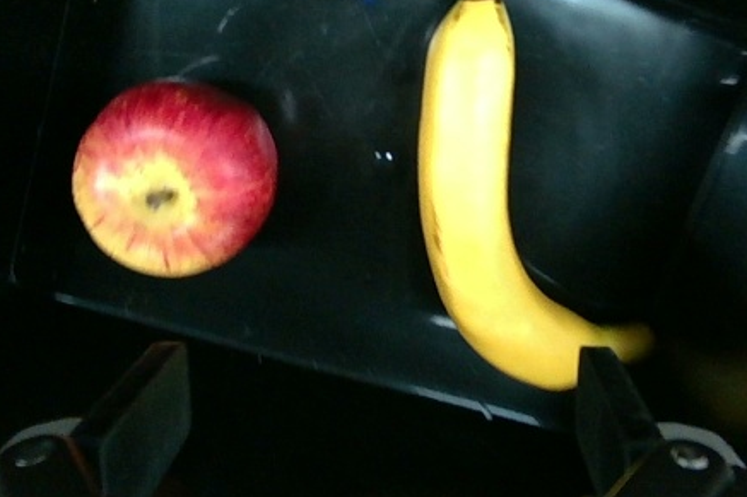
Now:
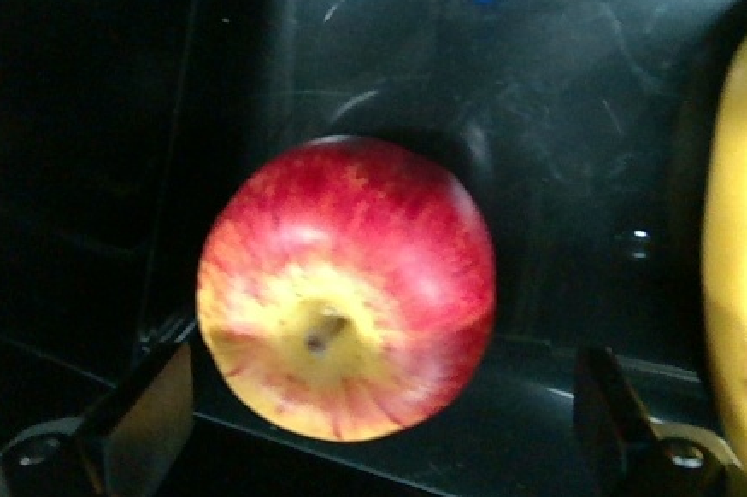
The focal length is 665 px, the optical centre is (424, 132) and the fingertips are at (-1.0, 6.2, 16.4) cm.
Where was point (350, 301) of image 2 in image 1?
[175, 174]
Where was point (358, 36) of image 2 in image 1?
[192, 15]
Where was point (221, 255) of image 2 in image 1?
[90, 146]
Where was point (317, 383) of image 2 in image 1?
[153, 228]
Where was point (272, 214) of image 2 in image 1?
[125, 118]
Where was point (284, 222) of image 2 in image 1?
[133, 123]
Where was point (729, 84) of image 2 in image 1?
[429, 53]
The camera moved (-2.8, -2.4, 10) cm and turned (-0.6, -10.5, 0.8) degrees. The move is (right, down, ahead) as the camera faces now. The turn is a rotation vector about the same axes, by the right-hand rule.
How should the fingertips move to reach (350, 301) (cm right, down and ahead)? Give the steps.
Same point in image 1: (175, 174)
Lens distortion: small
Without the rotation = (175, 174) rotated by (0.6, 10.5, -0.8) degrees = (307, 168)
Disparity in y = 168 − 301 = -133 px
Pixels from centre = 168 − 132 = 36 px
Depth = (focal length × move down − pixels from centre × move ahead) / disparity = (665 × (-2.4) − 36 × 10) / (-133) = (-1596 − 360) / (-133) = -1956 / (-133) = 14.7 cm
Right of the camera = (x − centre x) × depth / focal length = (350 − 424) × 14.7 / 665 = -1.6 cm
Down from the camera = (y − centre y) × depth / focal length = (301 − 132) × 14.7 / 665 = 3.7 cm
Offset = (right, down, depth) − fingertips = (-1.6, 3.7, 14.7) − (-1.0, 6.2, 16.4) = (-0.6, -2.5, -1.7) cm
Between the fingers? no
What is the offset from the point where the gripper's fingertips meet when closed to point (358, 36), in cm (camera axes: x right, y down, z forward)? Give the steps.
Same point in image 1: (192, 15)
Lens distortion: small, but there's too little parallax to triangulate reliably
Depth by eye ≈ 19.8 cm
Right of the camera = (x − centre x) × depth / focal length = (358 − 424) × 19.8 / 665 = -2.0 cm
Down from the camera = (y − centre y) × depth / focal length = (36 − 132) × 19.8 / 665 = -2.9 cm
Offset = (right, down, depth) − fingertips = (-2.0, -2.9, 19.8) − (-1.0, 6.2, 16.4) = (-1.0, -9.1, 3.4) cm
Between the fingers? no
